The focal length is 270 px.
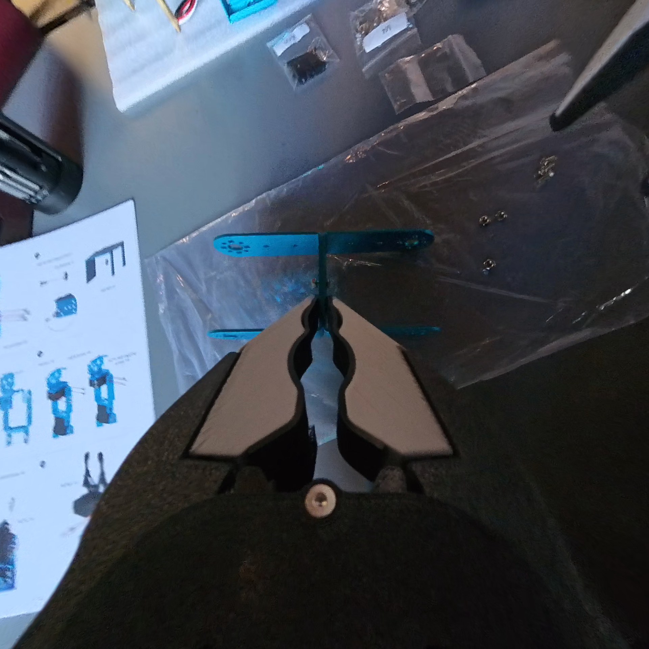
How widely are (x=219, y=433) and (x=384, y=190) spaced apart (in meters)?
0.18

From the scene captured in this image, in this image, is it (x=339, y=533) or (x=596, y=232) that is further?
(x=596, y=232)

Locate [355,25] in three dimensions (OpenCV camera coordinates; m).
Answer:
(0.024, -0.227, 0.207)

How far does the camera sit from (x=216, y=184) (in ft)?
0.70

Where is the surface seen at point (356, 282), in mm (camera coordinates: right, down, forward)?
(21, -27, 176)

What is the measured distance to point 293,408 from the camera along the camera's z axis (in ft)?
0.24

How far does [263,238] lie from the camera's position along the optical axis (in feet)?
0.50

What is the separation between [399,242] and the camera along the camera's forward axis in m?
0.16

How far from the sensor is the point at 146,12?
260 millimetres

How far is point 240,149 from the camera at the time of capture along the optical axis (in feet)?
0.70

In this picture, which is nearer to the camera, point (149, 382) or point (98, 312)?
point (149, 382)

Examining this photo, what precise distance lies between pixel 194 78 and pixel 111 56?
0.339ft

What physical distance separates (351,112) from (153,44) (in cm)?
21.2

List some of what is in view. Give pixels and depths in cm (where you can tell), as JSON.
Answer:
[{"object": "clear plastic sheet", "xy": [439, 217]}, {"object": "bracket", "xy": [317, 245], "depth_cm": 16.1}, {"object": "black cylinder", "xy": [31, 168], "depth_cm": 21.7}, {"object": "instruction sheet", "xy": [70, 351], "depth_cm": 21.9}, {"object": "grey table", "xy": [196, 140], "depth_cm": 22.6}]

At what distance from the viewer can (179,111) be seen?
9.27 inches

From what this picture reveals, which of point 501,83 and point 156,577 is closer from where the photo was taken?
point 156,577

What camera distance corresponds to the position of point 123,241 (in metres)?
0.23

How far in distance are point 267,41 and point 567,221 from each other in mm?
264
